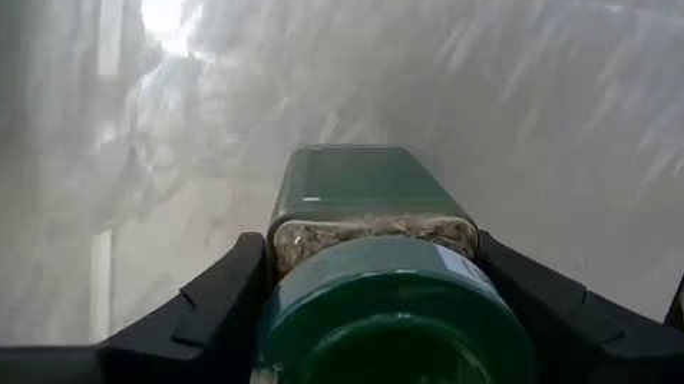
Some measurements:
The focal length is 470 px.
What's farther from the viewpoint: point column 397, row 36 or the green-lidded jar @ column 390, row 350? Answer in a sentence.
Point column 397, row 36 is more distant.
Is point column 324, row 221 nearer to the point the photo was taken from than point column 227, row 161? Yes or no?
yes
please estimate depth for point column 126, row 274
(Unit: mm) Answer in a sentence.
I'd say 176 mm.
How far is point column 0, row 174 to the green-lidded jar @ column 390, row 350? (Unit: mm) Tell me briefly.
Straight line: 163 mm.
